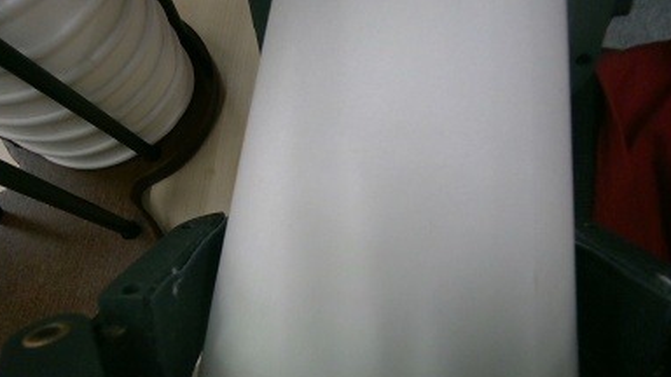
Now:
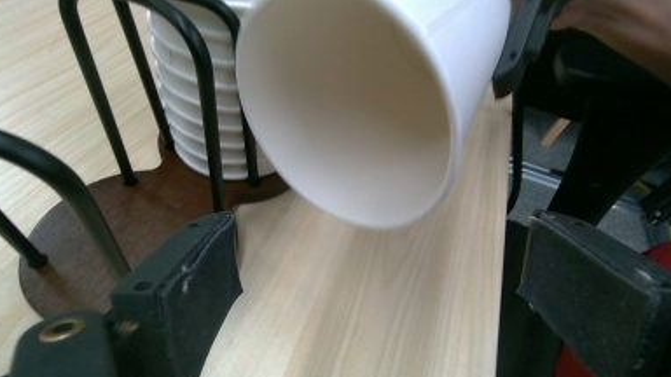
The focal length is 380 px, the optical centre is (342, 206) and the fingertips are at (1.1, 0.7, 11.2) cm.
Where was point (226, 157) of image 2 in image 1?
[93, 144]
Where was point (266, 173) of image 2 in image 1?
[159, 137]
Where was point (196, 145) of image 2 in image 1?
[53, 145]
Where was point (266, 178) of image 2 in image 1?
[164, 142]
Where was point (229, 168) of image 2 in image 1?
[107, 153]
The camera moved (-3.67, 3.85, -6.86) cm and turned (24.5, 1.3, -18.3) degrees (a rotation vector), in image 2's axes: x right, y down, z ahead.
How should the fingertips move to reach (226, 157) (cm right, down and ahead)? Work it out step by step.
Match in image 1: (93, 144)
Lens distortion: small
Corrected for the turn = (93, 144) rotated by (-24.5, -1.3, 18.3) degrees = (92, 229)
Disparity in x = 92 - 226 = -134 px
Pixels from centre = 92 - 342 = -250 px
Depth = (focal length * move right - pixels from centre * move ahead) / disparity = (380 * (-3.67) - (-250) * (-6.86)) / (-134) = (-1394.6 - 1715) / (-134) = -3109.6 / (-134) = 23.2 cm
Right of the camera = (x - centre x) * depth / focal length = (226 - 342) * 23.2 / 380 = -7.1 cm
Down from the camera = (y - centre y) * depth / focal length = (157 - 206) * 23.2 / 380 = -3.0 cm
From the fingertips = (right, down, depth) - fingertips = (-7.1, -3.0, 23.2) - (1.1, 0.7, 11.2) = (-8.2, -3.7, 12.0) cm
Between the fingers? no
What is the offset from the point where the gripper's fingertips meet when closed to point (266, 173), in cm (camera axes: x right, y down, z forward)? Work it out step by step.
Match in image 1: (159, 137)
Lens distortion: small
Corrected for the turn = (159, 137) rotated by (-24.5, -1.3, 18.3) degrees = (157, 243)
Disparity in x = 157 - 266 = -109 px
Pixels from centre = 157 - 342 = -185 px
Depth = (focal length * move right - pixels from centre * move ahead) / disparity = (380 * (-3.67) - (-185) * (-6.86)) / (-109) = (-1394.6 - 1269.1) / (-109) = -2663.7 / (-109) = 24.4 cm
Right of the camera = (x - centre x) * depth / focal length = (266 - 342) * 24.4 / 380 = -4.9 cm
Down from the camera = (y - centre y) * depth / focal length = (173 - 206) * 24.4 / 380 = -2.1 cm
From the fingertips = (right, down, depth) - fingertips = (-4.9, -2.1, 24.4) - (1.1, 0.7, 11.2) = (-6.0, -2.8, 13.2) cm
Between the fingers? no
